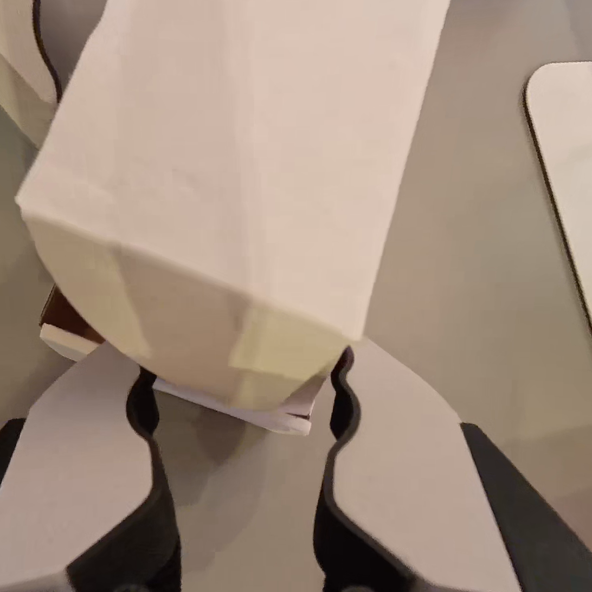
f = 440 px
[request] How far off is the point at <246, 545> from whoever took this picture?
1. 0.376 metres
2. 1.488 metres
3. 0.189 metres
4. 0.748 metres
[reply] 3.
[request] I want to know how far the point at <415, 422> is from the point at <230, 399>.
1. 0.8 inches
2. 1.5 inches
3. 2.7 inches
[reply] 2.
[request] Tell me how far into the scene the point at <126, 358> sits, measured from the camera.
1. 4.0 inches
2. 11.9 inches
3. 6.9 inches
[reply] 1.
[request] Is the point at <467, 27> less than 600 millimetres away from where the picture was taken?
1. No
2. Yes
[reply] 2.
